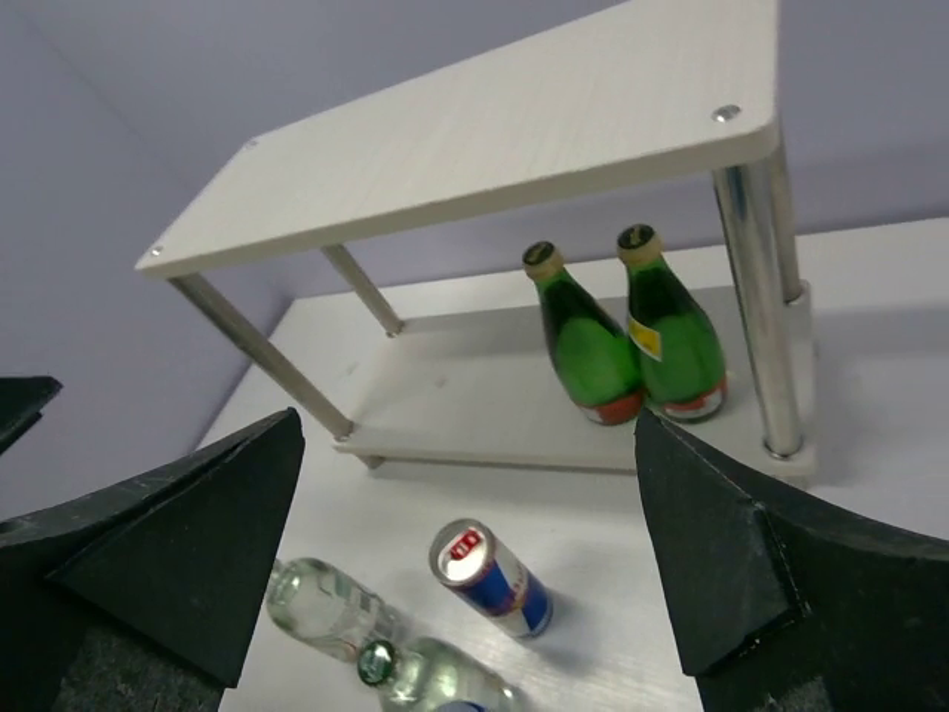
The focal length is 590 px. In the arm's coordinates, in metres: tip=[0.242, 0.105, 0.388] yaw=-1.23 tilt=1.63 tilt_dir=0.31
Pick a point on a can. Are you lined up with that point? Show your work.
Can: at (490, 579)
Going straight down, the gripper lands: below the image
Gap right in the image ≈ -0.126 m
Gap up in the image ≈ 0.083 m
Image right, in the arm's axes = (cos(yaw), sin(yaw)) = (cos(-1.23), sin(-1.23)) = (0.334, -0.942)
Image up, in the arm's axes = (-sin(yaw), cos(yaw)) = (0.942, 0.334)
Move = gap right · image right + gap up · image up = -0.126 · (0.334, -0.942) + 0.083 · (0.942, 0.334) = (0.036, 0.146) m
New position = tip + move = (0.242, 0.105) + (0.036, 0.146) = (0.278, 0.251) m
Distance to move = √(0.036² + 0.146²) = 0.150 m
Lined up (within 0.02 m)? 0.150 ≥ 0.02, so no
